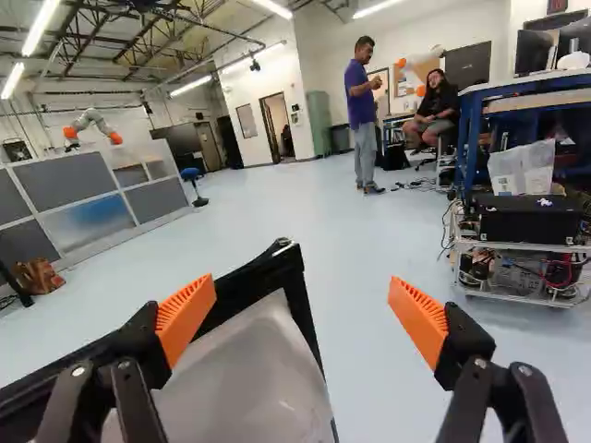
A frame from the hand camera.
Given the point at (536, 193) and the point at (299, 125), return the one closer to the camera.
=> The point at (536, 193)
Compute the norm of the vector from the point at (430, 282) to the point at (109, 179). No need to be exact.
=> 13 ft
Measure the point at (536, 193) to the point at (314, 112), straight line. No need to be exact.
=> 22 ft
